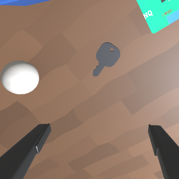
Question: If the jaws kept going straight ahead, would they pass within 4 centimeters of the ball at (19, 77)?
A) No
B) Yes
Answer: A) No

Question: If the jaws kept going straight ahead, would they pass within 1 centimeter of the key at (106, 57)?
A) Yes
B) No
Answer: B) No

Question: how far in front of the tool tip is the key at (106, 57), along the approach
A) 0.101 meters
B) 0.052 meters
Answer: A) 0.101 meters

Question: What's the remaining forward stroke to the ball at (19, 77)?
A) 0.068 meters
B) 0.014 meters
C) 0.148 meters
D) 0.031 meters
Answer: A) 0.068 meters

